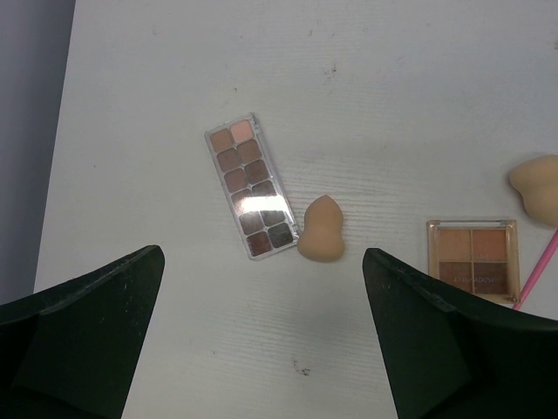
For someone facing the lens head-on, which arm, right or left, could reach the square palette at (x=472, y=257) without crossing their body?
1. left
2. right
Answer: 1
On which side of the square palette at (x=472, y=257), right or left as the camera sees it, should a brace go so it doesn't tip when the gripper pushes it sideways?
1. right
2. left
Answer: 1
